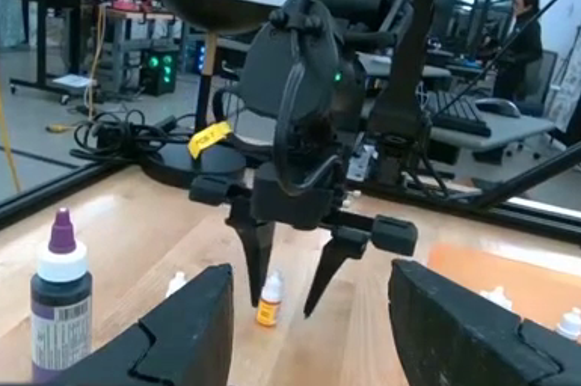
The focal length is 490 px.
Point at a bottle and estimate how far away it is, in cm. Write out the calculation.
Location: (62, 284)
Opposite edges: (32, 295), (91, 295)
Apparent span = 91 - 32 = 59 px
Physical span ≈ 3.2 cm
Depth = focal length × physical span / apparent span = 490 × 3.2 / 59 = 26.6 cm
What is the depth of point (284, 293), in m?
0.454
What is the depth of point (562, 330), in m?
0.410
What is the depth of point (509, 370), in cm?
6.2
